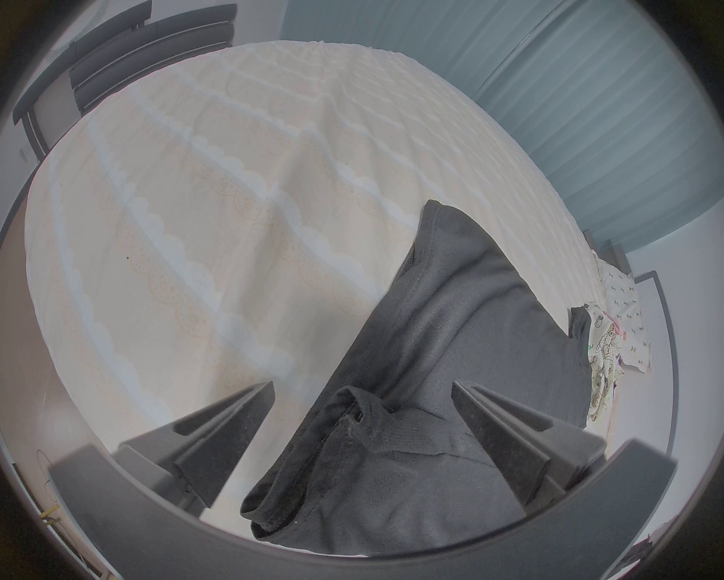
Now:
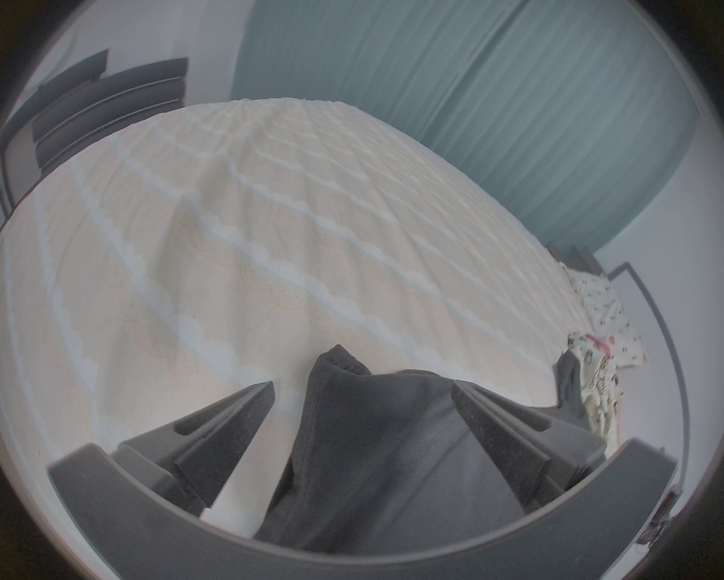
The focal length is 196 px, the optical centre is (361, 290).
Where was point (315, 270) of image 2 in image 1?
[417, 165]
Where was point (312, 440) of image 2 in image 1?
[431, 240]
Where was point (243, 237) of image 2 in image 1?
[369, 134]
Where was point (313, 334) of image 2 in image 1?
[421, 196]
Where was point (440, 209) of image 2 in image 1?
[493, 159]
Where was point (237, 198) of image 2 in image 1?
[356, 111]
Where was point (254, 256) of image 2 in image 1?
[379, 146]
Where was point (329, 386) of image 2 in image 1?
[438, 216]
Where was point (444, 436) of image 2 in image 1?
[496, 285]
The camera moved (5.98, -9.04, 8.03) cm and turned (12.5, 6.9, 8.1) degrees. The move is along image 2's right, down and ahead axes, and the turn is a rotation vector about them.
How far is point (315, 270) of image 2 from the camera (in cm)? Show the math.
Match in image 1: (417, 165)
Lens distortion: too large to triangulate
Estimated depth ≈ 15.9 cm
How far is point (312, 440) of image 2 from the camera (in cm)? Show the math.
Match in image 1: (431, 240)
Lens distortion: too large to triangulate
Estimated depth ≈ 8.5 cm
